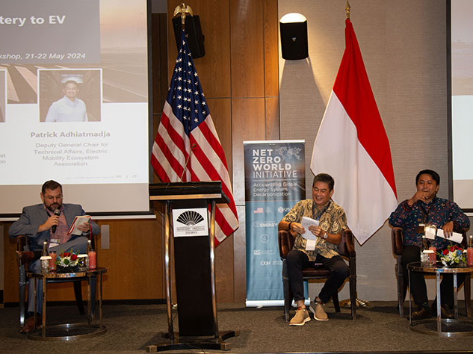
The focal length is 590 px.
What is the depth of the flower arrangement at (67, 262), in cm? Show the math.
Opposite edges: (55, 262), (79, 263)
Actual size ≈ 18.3 cm
Apparent size = √((79 - 55)² + (263 - 262)²) = 24 px
Distance from the camera = focal length · actual size / apparent size = 590 · 18.3 / 24 = 449.9 cm
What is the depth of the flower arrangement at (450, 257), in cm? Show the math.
Opposite edges: (438, 254), (465, 254)
Actual size ≈ 20.0 cm
Apparent size = 465 - 438 = 27 px
Distance from the camera = focal length · actual size / apparent size = 590 · 20.0 / 27 = 437.0 cm
